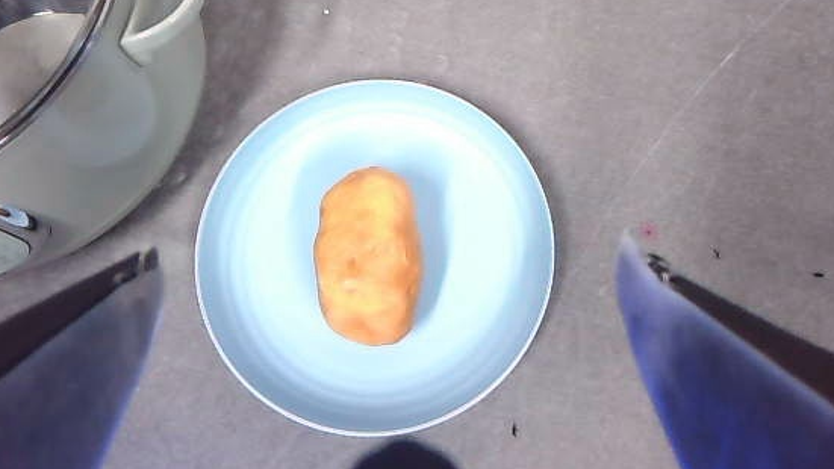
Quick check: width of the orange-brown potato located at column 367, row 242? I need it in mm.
That'd be about 55 millimeters.
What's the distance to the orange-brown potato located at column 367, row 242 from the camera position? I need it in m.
I'd say 0.345 meters.
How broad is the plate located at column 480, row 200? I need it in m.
The plate located at column 480, row 200: about 0.196 meters.
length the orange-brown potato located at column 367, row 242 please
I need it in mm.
Around 90 millimeters long.
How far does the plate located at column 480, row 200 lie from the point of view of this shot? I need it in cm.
About 40.3 centimeters from the camera.
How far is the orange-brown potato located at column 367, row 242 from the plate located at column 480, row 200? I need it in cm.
I get 8.8 centimeters.
